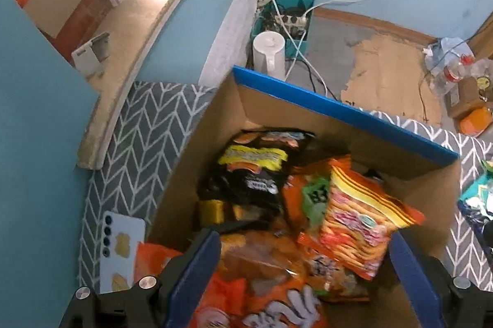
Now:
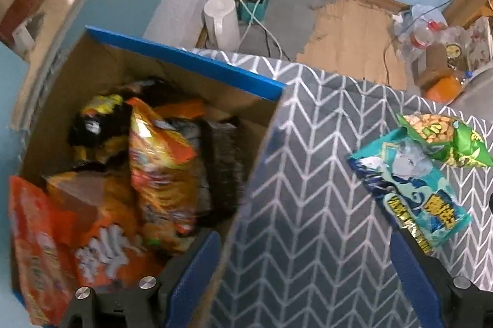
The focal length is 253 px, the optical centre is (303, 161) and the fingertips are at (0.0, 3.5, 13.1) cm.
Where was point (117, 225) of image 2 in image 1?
[307, 284]
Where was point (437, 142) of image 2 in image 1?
out of view
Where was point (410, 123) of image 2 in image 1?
out of view
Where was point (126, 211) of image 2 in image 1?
[302, 269]
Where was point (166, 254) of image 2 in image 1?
[329, 302]
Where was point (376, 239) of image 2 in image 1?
[475, 262]
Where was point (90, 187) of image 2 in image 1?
[269, 251]
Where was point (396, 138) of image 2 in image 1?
[486, 181]
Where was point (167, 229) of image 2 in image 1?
[337, 278]
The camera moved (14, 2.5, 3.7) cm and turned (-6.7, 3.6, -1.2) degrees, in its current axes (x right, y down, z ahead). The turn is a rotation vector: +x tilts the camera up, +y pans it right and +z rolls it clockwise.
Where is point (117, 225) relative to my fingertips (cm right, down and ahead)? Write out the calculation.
Same point in image 1: (307, 284)
Lens distortion: too large to triangulate
Depth by eye: about 15.9 cm
Right of the camera: about -15.0 cm
Down from the camera: about 5.2 cm
Offset = (right, down, depth) - fingertips = (-15.0, 5.2, 15.9) - (0.0, 3.5, 13.1) = (-15.0, 1.7, 2.8) cm
If I closed now, would that point be between the fingertips? no
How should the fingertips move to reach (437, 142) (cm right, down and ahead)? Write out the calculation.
Same point in image 1: out of view, so can't triangulate
Depth by eye: about 23.4 cm
Right of the camera: about 13.8 cm
Down from the camera: about -2.0 cm
Offset = (right, down, depth) - fingertips = (13.8, -2.0, 23.4) - (0.0, 3.5, 13.1) = (13.8, -5.5, 10.3) cm
If I closed now, would that point be between the fingertips? no
